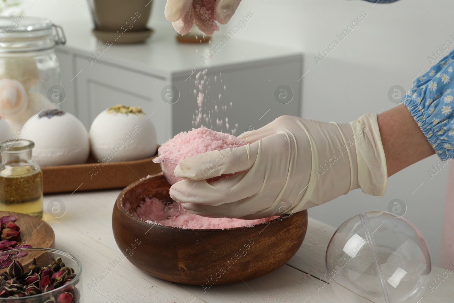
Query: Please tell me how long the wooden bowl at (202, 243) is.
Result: The estimate for the length of the wooden bowl at (202, 243) is 0.153 meters.
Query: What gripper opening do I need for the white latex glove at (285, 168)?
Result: Edge to edge, the white latex glove at (285, 168) spans 0.087 meters.
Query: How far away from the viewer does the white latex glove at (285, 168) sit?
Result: Measured from the camera, the white latex glove at (285, 168) is 0.598 meters away.
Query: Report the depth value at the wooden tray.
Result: From where the picture was taken, the wooden tray is about 0.756 meters away.
